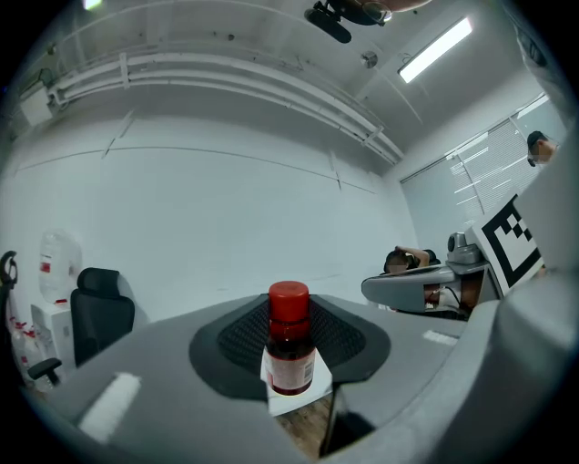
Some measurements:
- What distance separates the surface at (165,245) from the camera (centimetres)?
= 67.9
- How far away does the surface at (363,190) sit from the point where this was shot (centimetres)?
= 179.9
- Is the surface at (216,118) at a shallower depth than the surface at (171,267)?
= no
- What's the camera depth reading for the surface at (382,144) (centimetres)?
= 169.4
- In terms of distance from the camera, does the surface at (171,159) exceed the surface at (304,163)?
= no
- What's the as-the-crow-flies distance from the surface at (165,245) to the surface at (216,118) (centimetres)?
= 133.2
